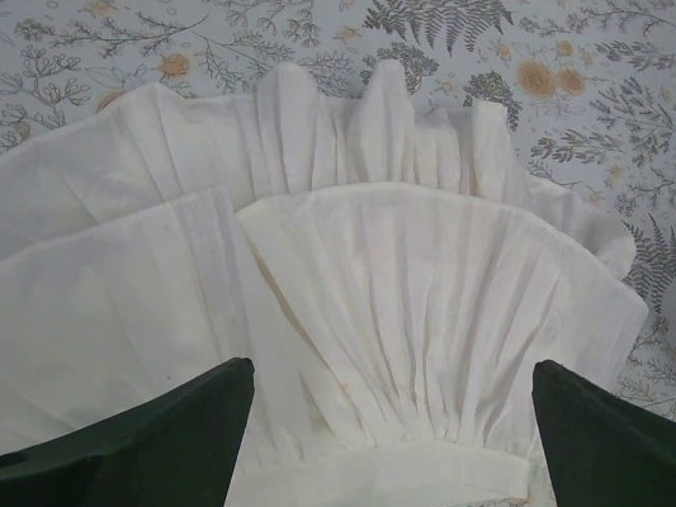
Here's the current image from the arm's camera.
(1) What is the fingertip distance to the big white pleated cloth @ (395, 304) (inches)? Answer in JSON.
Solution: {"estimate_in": 7.5}
